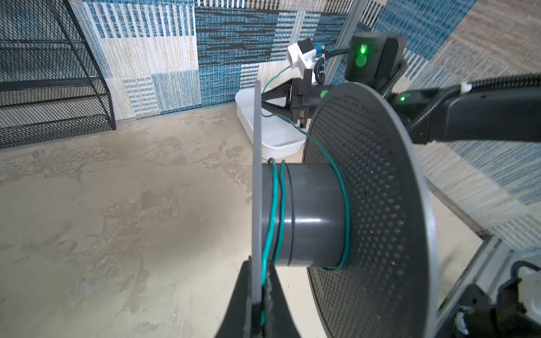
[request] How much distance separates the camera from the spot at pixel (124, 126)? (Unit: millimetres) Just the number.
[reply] 520
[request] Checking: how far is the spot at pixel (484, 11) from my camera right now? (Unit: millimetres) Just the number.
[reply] 445
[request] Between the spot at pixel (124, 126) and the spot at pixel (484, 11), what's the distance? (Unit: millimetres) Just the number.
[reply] 932
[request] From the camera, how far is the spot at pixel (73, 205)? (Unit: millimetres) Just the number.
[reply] 380
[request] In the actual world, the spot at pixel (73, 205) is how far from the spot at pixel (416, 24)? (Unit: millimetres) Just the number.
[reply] 969
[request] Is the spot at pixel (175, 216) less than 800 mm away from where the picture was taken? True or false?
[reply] True.
